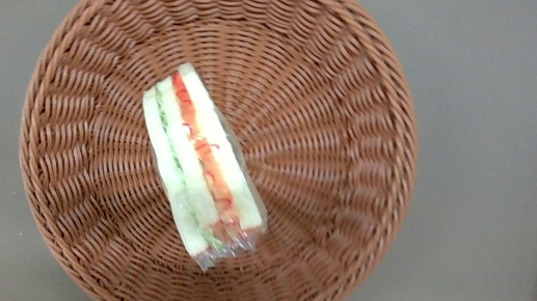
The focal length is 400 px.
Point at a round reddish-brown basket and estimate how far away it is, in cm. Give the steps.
Position in the image: (295, 62)
Endpoints: (21, 143), (415, 143)
Apparent size = 415 - 21 = 394 px
Physical size ≈ 28.6 cm
Depth = focal length × physical size / apparent size = 400 × 28.6 / 394 = 29.0 cm
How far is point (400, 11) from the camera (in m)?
0.326
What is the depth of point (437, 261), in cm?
36.2
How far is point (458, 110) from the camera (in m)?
0.339
